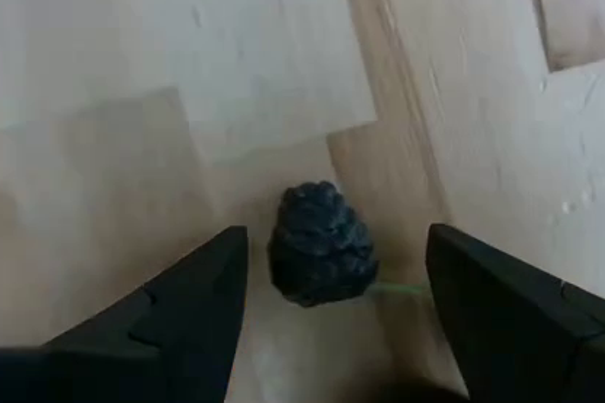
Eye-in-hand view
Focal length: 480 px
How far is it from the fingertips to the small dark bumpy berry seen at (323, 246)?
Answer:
1.1 centimetres
